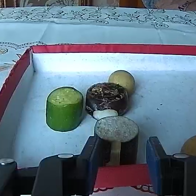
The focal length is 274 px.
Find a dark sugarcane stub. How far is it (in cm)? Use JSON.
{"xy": [117, 138], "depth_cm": 18.4}
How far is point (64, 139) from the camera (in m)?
0.228
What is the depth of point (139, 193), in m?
0.182
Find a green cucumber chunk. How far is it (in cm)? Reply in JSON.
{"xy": [64, 108], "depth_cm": 22.5}
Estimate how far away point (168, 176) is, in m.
0.098
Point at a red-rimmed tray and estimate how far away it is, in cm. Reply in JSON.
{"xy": [144, 49], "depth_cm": 34.1}
